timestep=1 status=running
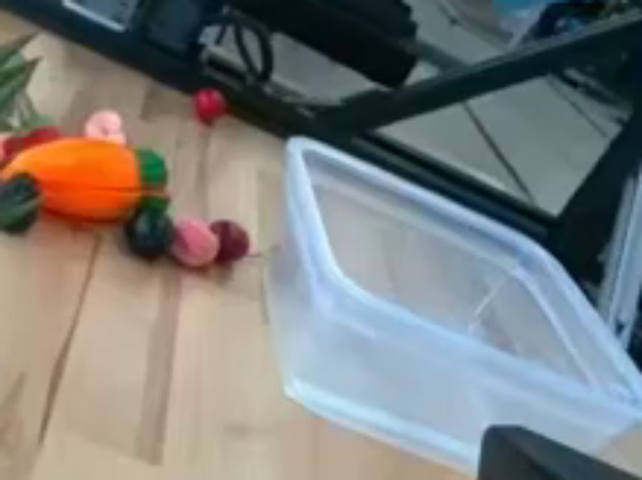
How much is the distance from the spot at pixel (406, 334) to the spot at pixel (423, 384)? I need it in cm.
About 2.9 centimeters.
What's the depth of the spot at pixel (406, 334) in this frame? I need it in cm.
Close to 39.7 centimeters.
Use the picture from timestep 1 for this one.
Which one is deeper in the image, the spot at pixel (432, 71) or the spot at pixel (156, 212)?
The spot at pixel (432, 71).
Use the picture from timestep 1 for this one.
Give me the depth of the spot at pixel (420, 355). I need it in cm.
Close to 40.3 centimeters.
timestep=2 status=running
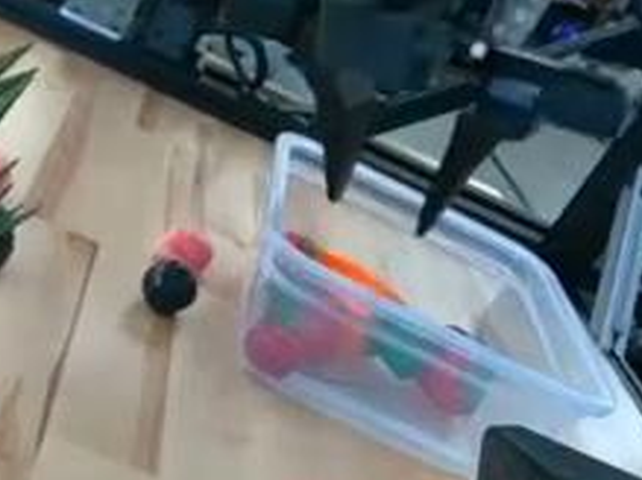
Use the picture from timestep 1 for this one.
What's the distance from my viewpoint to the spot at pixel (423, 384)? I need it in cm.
I'd estimate 41.2 centimeters.
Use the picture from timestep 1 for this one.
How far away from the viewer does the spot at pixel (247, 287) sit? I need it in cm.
I'd say 47.2 centimeters.
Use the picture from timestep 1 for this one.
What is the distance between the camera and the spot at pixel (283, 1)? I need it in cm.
The camera is 78.9 centimeters from the spot at pixel (283, 1).
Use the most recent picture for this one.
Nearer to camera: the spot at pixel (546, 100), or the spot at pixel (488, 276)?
The spot at pixel (546, 100) is in front.
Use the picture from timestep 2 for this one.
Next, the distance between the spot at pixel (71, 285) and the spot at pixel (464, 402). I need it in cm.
Around 17.3 centimeters.
